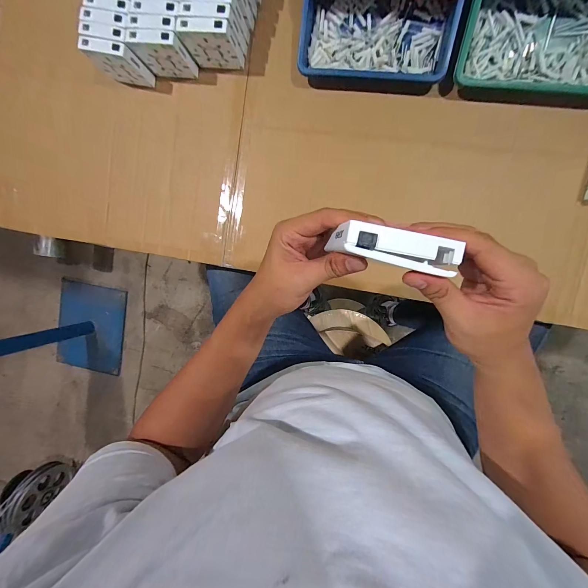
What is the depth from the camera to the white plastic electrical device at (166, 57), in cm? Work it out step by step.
Edges: (127, 30), (197, 77)
True size parallel to the image plane ≈ 15.3 cm
Size in pixels = √((197 − 127)² + (77 − 30)²) = 84 px
Focal length ≈ 280 px
Distance = focal length × true size ÷ size in pixels = 280 × 15.3 ÷ 84 = 51.0 cm
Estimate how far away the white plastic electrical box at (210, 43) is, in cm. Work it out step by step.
Edges: (177, 18), (243, 68)
True size parallel to the image plane ≈ 14.4 cm
Size in pixels = √((243 − 177)² + (68 − 18)²) = 83 px
Distance = focal length × true size ÷ size in pixels = 280 × 14.4 ÷ 83 = 48.6 cm
